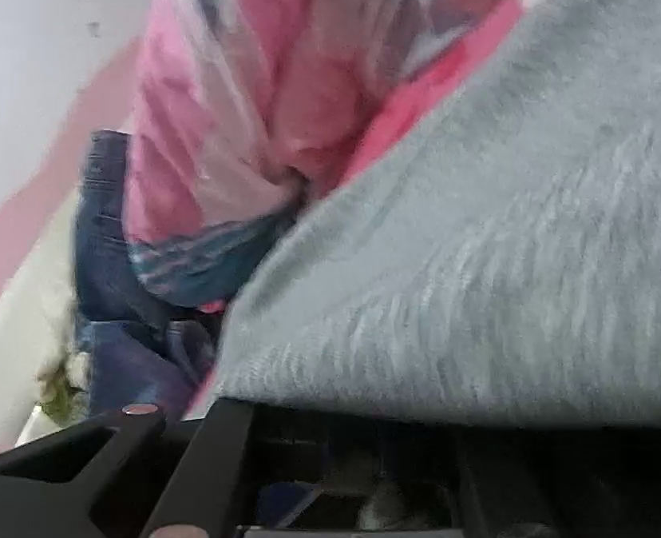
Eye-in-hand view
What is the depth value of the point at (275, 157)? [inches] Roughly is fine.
24
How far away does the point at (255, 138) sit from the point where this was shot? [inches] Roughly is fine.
23
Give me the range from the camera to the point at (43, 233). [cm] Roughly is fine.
128
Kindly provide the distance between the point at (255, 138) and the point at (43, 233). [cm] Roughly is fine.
91
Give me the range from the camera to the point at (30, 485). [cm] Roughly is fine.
6
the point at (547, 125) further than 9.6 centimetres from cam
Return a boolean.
true
